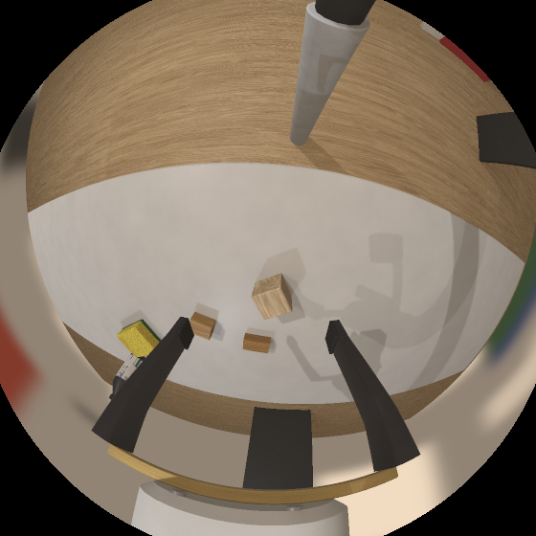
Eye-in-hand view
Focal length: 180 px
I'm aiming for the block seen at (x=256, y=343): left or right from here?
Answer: left
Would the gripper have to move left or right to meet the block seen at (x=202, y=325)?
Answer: left
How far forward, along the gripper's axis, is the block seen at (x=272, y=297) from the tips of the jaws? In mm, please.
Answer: 84 millimeters
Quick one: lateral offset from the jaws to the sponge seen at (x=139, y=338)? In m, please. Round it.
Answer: left 0.25 meters
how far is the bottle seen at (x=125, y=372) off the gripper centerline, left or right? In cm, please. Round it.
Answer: left 34 centimeters
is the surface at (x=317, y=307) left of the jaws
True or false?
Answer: false
